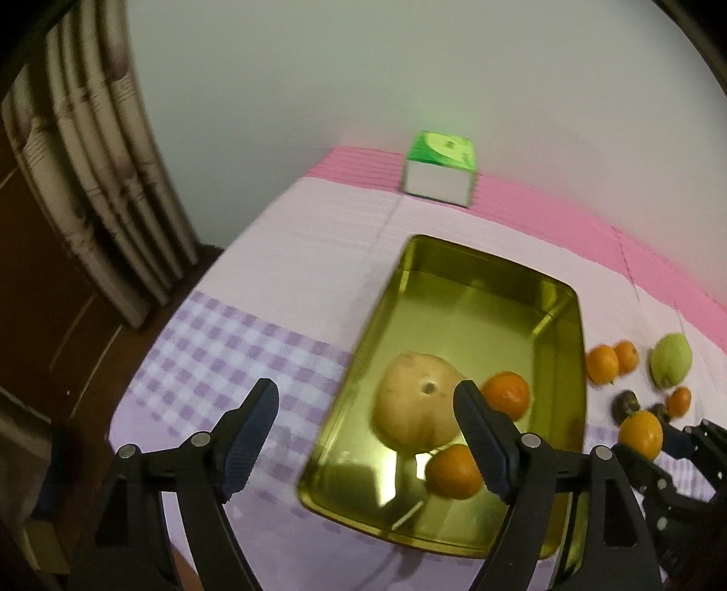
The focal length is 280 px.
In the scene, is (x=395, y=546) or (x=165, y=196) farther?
(x=165, y=196)

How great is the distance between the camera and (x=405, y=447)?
184 millimetres

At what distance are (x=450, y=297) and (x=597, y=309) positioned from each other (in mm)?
203

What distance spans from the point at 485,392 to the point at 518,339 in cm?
8.3

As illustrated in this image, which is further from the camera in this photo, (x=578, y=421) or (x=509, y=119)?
(x=509, y=119)

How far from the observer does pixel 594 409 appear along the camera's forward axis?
0.19 meters

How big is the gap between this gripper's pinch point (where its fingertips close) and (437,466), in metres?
0.08

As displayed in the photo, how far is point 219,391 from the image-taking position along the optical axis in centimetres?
20.6

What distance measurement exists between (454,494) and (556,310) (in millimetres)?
204

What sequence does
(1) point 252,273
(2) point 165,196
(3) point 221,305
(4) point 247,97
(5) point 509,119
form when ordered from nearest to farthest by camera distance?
1. (3) point 221,305
2. (1) point 252,273
3. (5) point 509,119
4. (4) point 247,97
5. (2) point 165,196

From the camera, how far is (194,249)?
0.93m

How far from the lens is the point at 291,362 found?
224 mm

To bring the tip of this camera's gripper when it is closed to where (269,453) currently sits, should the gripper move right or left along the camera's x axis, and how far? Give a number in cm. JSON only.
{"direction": "left", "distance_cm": 7.1}

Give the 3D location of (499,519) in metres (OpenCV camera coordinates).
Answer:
(0.100, 0.157, 0.145)

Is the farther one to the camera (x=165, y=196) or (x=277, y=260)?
(x=165, y=196)

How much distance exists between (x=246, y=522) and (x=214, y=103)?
29.43 inches

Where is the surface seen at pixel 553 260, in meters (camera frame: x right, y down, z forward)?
(0.245, -0.061, 0.299)

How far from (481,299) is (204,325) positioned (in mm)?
276

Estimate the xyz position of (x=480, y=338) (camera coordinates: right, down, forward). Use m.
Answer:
(0.104, 0.028, 0.236)

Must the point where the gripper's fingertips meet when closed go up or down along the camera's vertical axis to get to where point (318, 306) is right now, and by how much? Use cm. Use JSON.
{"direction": "up", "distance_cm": 3.6}

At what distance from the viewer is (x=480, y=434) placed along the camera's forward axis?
0.08 m

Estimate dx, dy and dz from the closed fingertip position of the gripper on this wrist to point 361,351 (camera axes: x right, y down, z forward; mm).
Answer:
(-2, -5, 57)

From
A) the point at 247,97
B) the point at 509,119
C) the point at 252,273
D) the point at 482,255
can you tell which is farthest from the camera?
the point at 247,97

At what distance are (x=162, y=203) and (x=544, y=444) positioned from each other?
1061 mm

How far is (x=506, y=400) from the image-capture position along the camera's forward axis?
0.562ft

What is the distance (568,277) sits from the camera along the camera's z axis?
28.3cm

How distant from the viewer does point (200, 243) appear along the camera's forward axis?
96.3 centimetres
